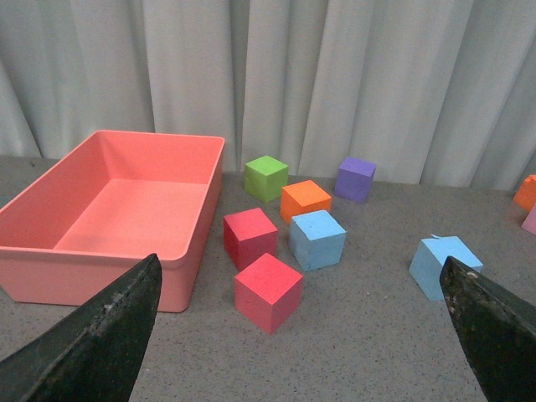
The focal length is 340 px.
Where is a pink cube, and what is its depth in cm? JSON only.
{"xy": [269, 285], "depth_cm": 38.8}
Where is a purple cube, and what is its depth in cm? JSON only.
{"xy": [356, 172], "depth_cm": 63.1}
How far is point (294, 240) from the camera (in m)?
0.505
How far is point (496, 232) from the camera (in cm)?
60.2
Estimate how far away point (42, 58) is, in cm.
64.7
